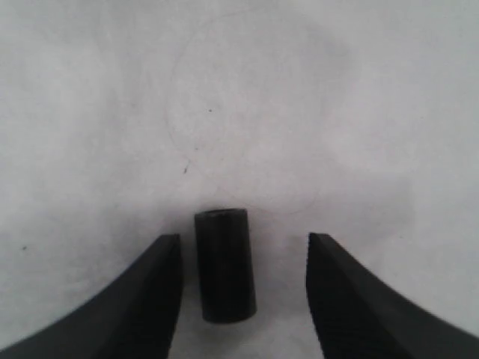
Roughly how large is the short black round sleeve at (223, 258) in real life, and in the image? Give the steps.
Actual size: about 3.4 cm
Opposite edges: (219, 209), (230, 323)
Size in pixels = sqrt((230 - 219)^2 + (323 - 209)^2) = 115 px
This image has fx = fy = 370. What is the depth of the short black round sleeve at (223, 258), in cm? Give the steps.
Depth = focal length * actual size / size in pixels = 370 * 3.4 / 115 = 10.9 cm
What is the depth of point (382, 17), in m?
0.159
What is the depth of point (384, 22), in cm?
15.9
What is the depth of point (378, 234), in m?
0.152
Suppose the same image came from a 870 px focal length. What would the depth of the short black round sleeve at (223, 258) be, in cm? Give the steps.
Depth = focal length * actual size / size in pixels = 870 * 3.4 / 115 = 25.7 cm
